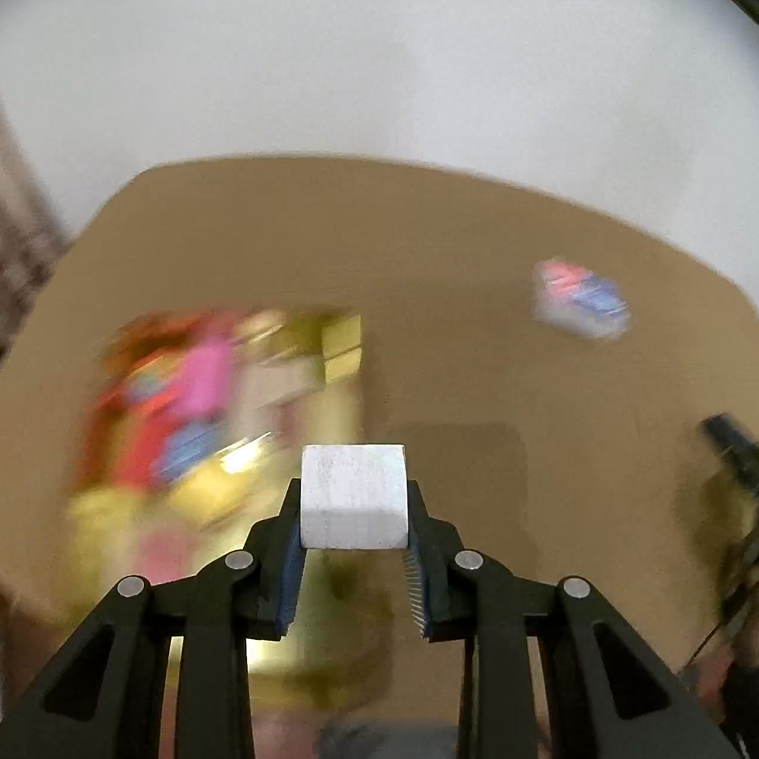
Q1. Can you see a wooden table?
A1. yes

Q2. Can the camera see the white block right now?
A2. yes

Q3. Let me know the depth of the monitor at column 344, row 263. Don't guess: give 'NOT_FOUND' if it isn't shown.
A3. NOT_FOUND

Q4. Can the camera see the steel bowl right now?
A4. no

